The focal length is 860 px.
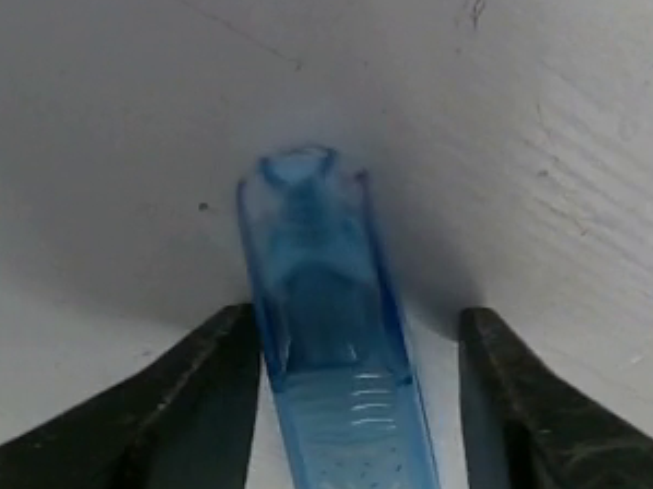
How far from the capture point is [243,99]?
0.127m

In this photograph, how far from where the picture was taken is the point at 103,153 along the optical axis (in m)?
0.133

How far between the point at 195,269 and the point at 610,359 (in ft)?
0.248

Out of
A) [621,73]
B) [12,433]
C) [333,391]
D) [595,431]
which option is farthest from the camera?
[12,433]

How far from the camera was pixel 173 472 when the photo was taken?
9.1 cm

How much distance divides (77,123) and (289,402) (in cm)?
5.7

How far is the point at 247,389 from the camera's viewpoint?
0.437 feet

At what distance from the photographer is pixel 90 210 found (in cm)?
13.9

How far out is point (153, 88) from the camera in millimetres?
127

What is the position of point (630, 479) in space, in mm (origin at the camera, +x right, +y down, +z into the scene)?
(26, 20, 72)

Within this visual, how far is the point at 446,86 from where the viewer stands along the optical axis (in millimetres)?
125

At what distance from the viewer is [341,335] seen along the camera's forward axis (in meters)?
0.139

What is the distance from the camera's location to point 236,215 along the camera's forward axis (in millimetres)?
139

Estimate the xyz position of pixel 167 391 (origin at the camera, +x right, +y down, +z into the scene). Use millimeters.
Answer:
(-18, 17, 101)

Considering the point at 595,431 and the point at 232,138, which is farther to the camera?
the point at 232,138

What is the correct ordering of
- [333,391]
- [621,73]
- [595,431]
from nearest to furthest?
[595,431], [621,73], [333,391]

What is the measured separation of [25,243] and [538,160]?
0.275 feet

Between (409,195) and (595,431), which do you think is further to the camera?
(409,195)

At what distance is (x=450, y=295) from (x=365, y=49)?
0.046 metres

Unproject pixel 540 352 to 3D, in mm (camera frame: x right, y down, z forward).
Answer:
(39, 19, 152)

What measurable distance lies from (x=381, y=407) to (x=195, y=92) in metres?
0.060

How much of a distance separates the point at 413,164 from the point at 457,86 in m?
0.014

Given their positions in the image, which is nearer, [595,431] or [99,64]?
[595,431]
